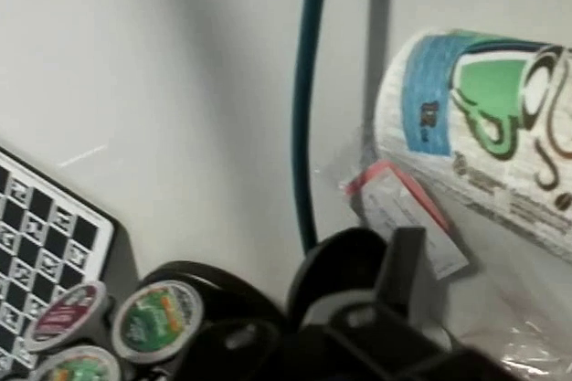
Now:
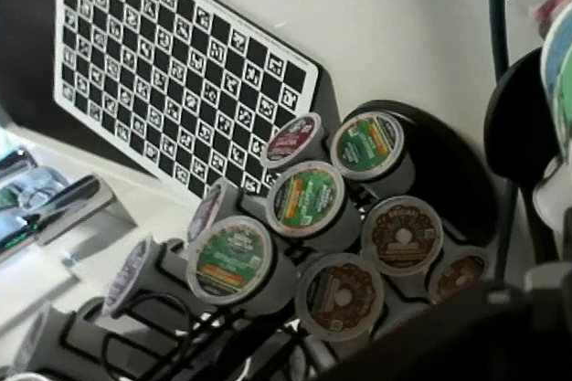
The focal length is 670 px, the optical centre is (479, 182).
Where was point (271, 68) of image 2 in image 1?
[57, 222]
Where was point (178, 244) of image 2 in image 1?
out of view
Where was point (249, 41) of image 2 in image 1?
[33, 192]
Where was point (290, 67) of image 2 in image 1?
[79, 221]
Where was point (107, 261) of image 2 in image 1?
out of view
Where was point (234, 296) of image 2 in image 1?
out of view
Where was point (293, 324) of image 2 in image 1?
out of view
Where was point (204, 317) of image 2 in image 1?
out of view
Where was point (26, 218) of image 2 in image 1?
out of view
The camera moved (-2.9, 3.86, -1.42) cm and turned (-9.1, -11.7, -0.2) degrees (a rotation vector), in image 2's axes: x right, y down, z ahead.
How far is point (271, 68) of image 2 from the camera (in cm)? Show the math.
In image 1: (57, 222)
Lens distortion: small
Without the rotation = (57, 222) rotated by (9.1, 11.7, 0.2) degrees = (228, 115)
Shift in y = 115 − 68 = 47 px
Pixels from centre = 115 − 182 = -67 px
Depth = (focal length × move down − pixels from centre × move ahead) ÷ shift = (670 × 3.86 − (-67) × (-1.42)) ÷ 47 = (2586.2 − 95.14) ÷ 47 = 2491.06 ÷ 47 = 53.0 cm
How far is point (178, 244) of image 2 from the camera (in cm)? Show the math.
In image 1: out of view, so can't triangulate
Depth by eye ≈ 43.2 cm
